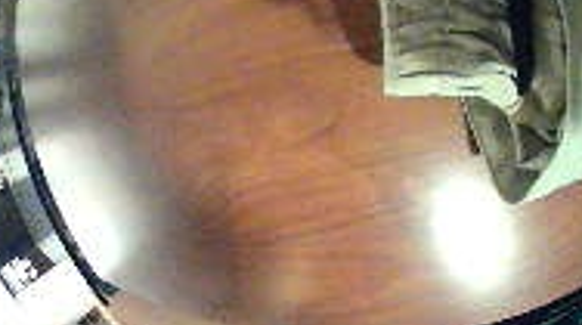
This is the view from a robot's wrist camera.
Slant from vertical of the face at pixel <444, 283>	90 degrees
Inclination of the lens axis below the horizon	61 degrees
